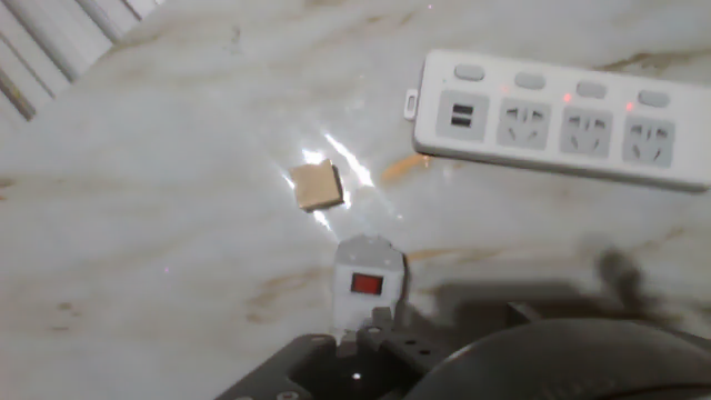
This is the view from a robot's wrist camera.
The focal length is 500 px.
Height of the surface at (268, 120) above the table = 0.0 cm
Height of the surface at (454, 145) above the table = 3.0 cm
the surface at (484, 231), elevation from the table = 0.0 cm
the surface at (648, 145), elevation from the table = 3.1 cm
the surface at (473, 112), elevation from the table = 3.1 cm
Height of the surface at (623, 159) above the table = 3.1 cm
